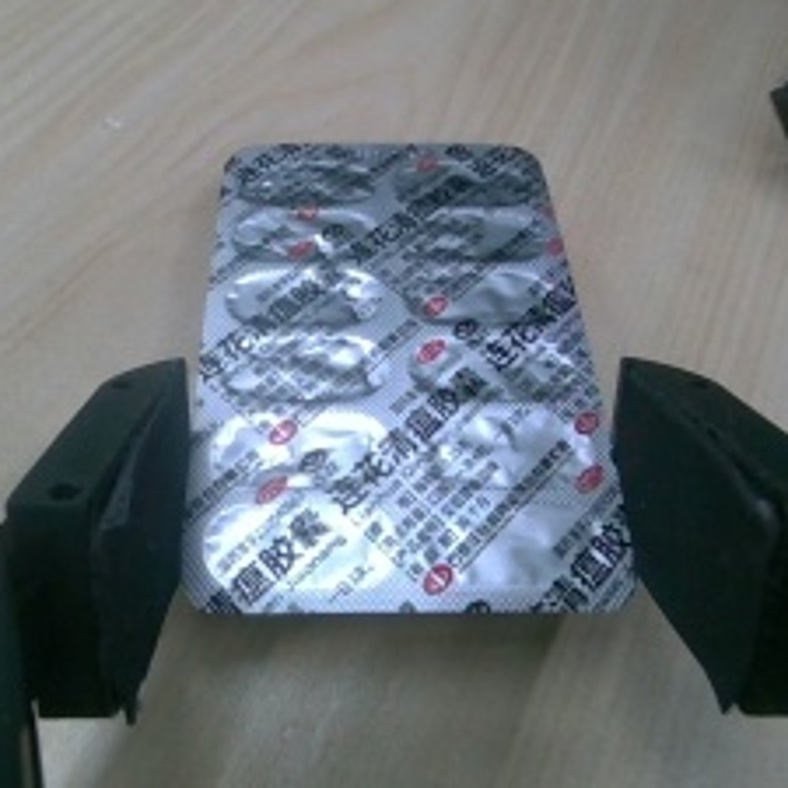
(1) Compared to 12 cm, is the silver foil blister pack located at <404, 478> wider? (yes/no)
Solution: no
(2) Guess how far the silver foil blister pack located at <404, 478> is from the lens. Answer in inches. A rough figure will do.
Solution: about 4 in
